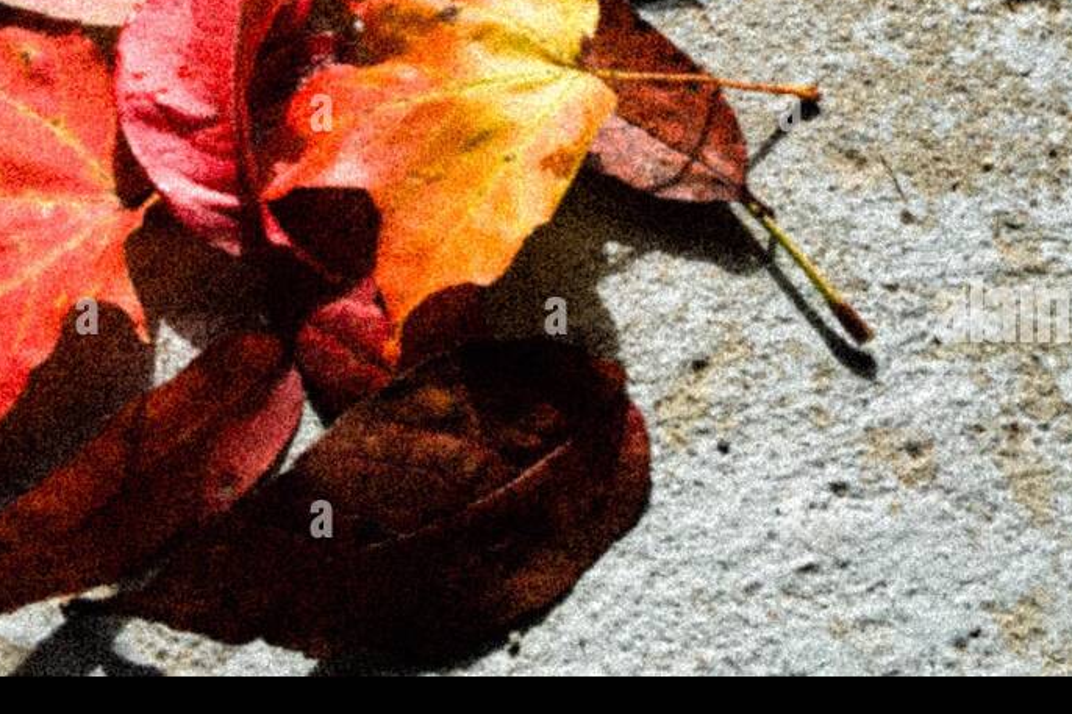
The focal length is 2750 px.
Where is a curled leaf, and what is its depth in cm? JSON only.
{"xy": [424, 513], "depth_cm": 43.6}
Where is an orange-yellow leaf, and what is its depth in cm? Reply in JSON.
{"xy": [449, 100], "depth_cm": 45.9}
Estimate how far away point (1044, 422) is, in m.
0.463
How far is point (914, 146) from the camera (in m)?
0.493
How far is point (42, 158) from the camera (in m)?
0.464
